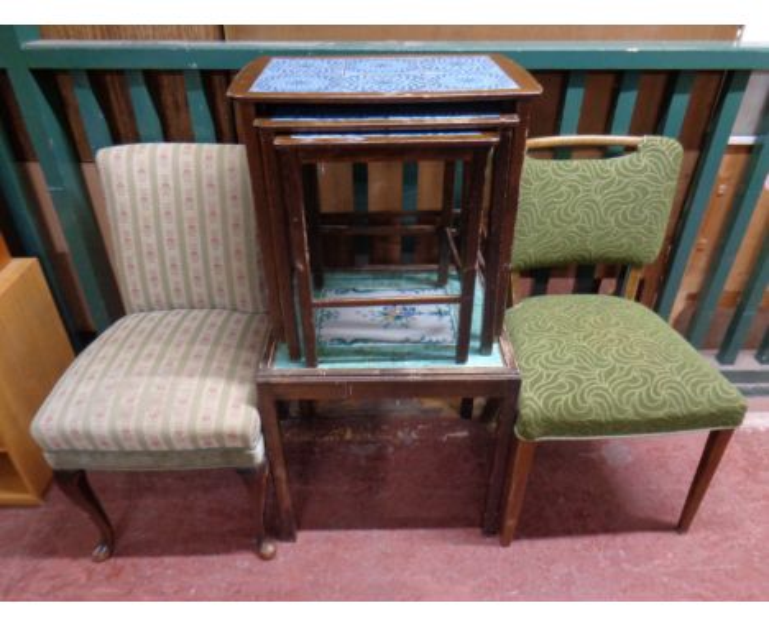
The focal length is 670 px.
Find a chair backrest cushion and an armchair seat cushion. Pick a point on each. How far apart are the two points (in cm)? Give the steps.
Chair backrest cushion: at (183, 227), depth: about 144.6 cm
Armchair seat cushion: at (612, 372), depth: about 133.3 cm
Gap in the image plane: about 93.6 cm
Depth gap = 144.6 - 133.3 = 11.3 cm
Total distance = sqrt(gap in the image plane^2 + depth gap^2) = sqrt(93.6^2 + 11.3^2) = 94.3 cm
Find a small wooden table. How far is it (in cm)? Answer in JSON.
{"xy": [383, 110], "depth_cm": 104.7}
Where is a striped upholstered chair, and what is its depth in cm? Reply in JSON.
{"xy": [170, 332], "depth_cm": 144.5}
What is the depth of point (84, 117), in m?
1.48
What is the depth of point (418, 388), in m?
1.28
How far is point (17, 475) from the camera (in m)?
1.61
